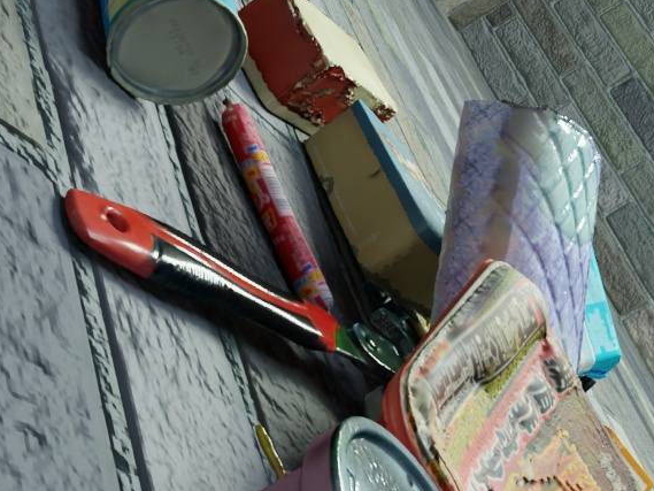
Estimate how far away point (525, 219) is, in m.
0.624
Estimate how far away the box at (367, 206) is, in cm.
75.2
